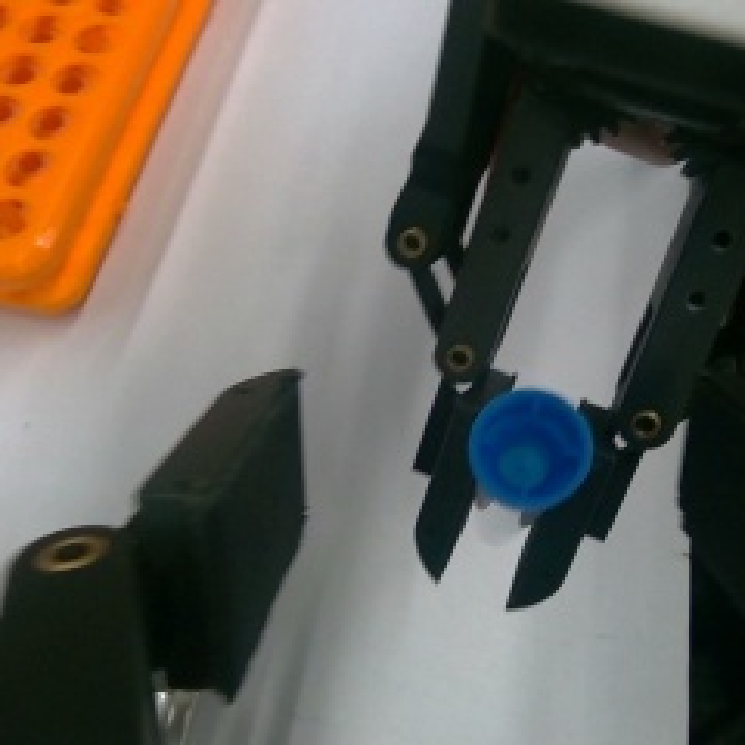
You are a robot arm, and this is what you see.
Give me the depth of the blue cap at (x=529, y=445). Report lengths in centimetres. Round it. Format: JSON

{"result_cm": 10}

